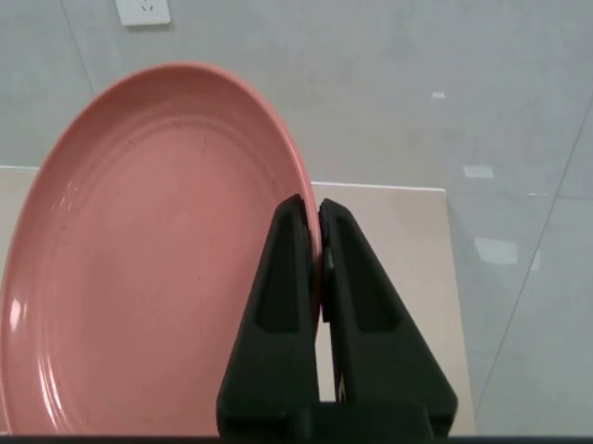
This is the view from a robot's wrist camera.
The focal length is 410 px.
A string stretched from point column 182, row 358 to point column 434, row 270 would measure 15.9 inches.
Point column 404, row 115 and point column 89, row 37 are 20.0 inches apart.
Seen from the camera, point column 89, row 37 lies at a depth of 24.6 inches.
